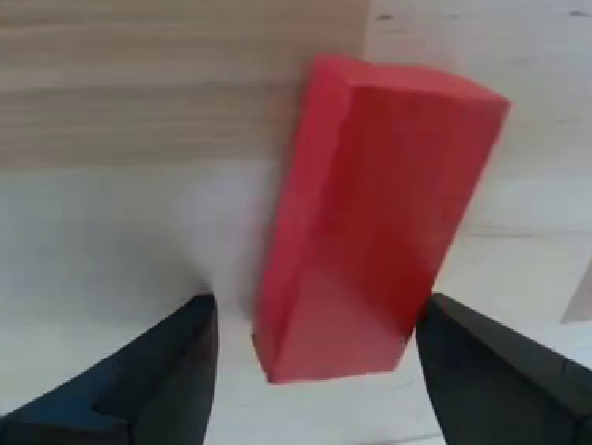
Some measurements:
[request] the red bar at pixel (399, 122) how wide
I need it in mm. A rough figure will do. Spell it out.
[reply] thirty-one millimetres
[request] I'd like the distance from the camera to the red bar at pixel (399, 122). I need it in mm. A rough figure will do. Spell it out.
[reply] seventy-five millimetres
